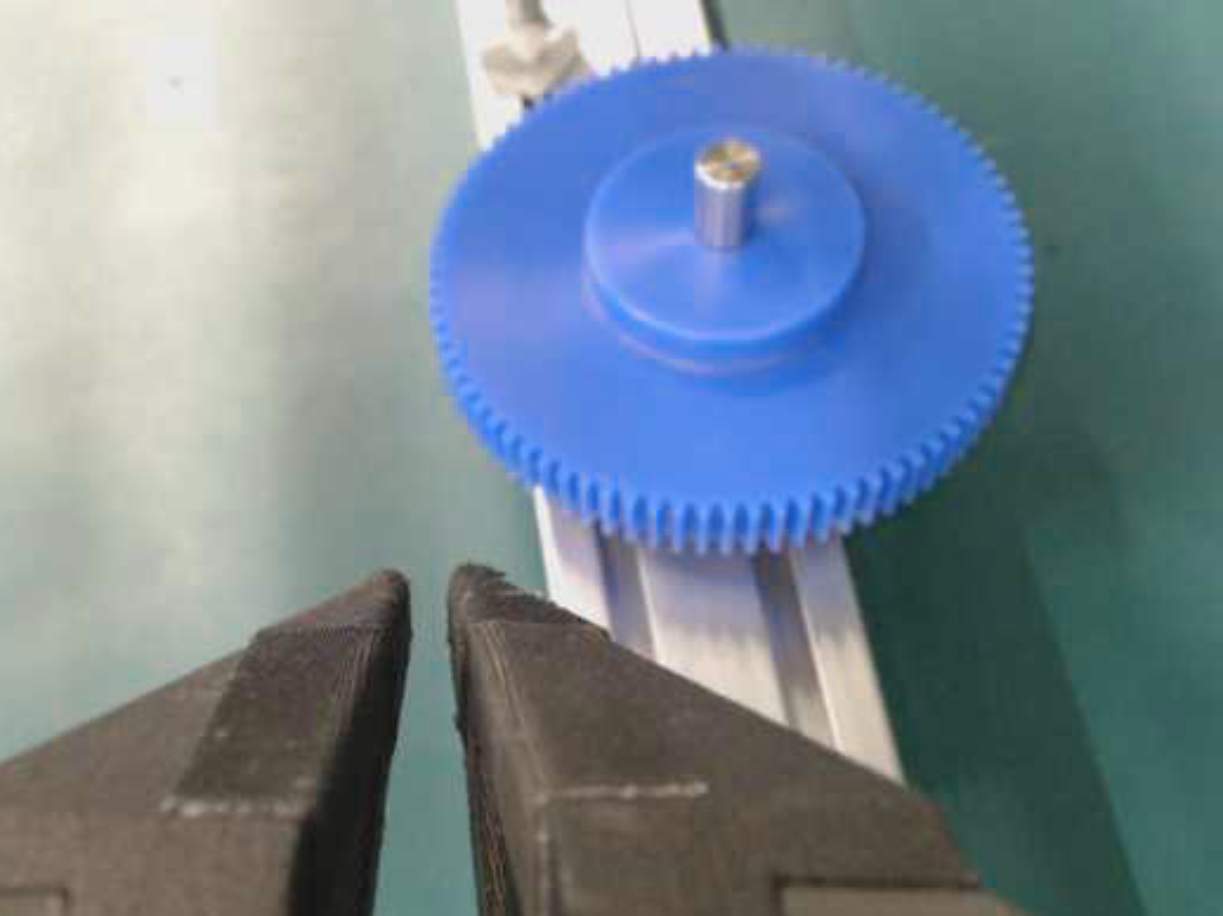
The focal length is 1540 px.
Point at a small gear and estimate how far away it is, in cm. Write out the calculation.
Position in the image: (754, 395)
Opposite edges: (433, 301), (1030, 301)
Apparent size = 1030 − 433 = 597 px
True size ≈ 11.7 cm
Depth = focal length × true size ÷ apparent size = 1540 × 11.7 ÷ 597 = 30.2 cm
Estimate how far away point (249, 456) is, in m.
0.360
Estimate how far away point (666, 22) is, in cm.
38.1
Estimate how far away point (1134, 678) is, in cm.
31.1
